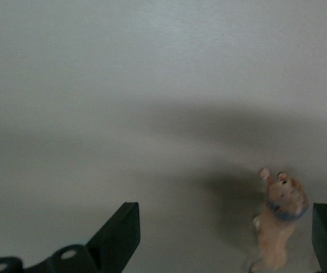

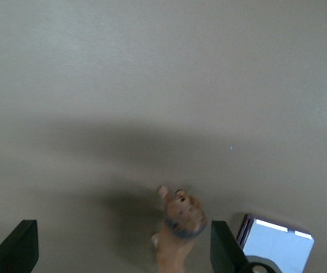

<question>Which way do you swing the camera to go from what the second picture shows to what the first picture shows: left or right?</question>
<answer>left</answer>
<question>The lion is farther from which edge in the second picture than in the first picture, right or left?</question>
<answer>right</answer>
